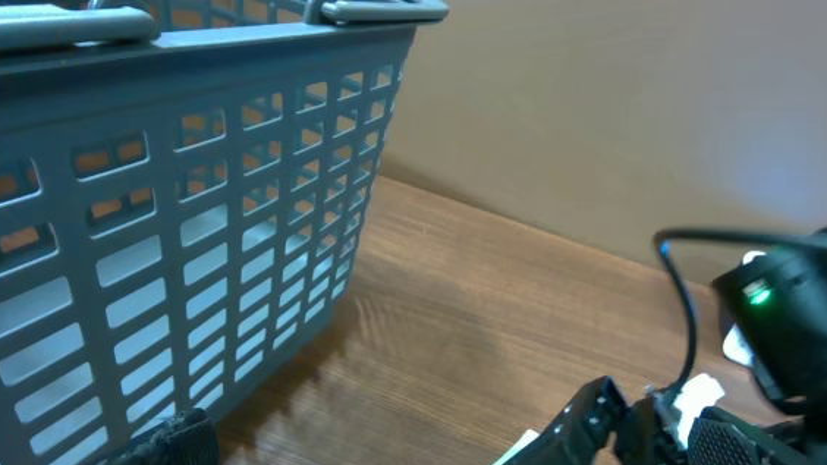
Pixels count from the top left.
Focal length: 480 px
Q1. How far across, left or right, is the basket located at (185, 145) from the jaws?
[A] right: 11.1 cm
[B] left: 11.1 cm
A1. [B] left: 11.1 cm

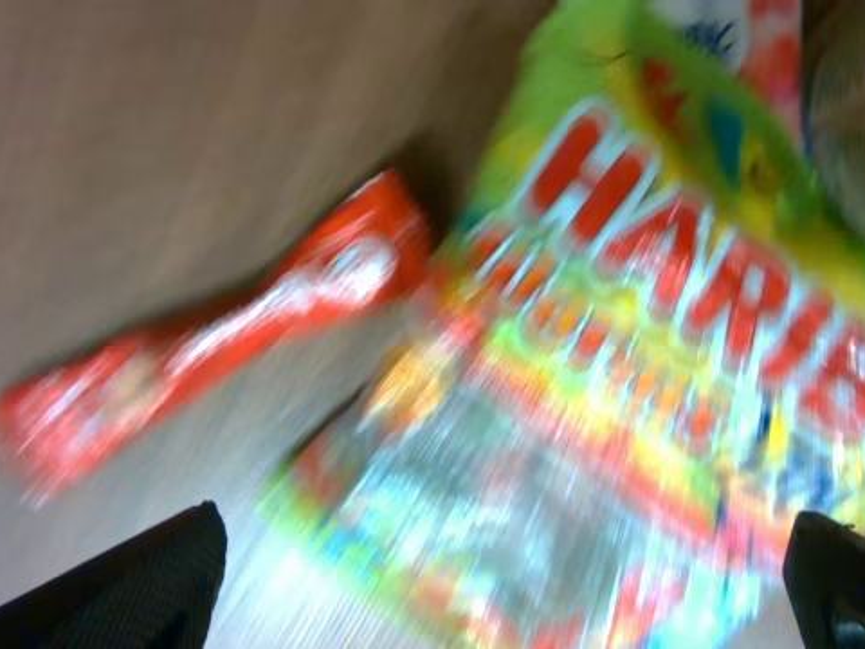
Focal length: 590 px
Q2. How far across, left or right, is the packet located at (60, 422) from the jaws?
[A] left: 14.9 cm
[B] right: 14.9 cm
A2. [A] left: 14.9 cm

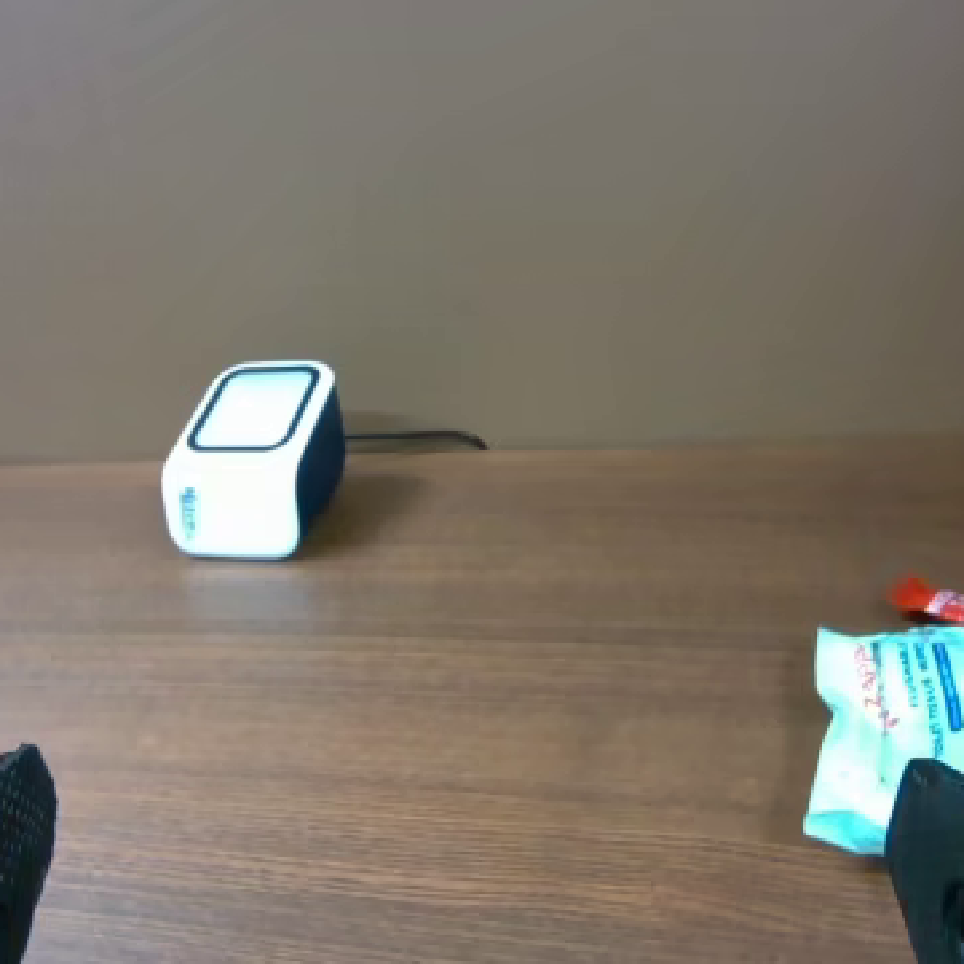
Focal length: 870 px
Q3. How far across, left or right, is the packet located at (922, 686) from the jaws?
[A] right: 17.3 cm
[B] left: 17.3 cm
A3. [A] right: 17.3 cm

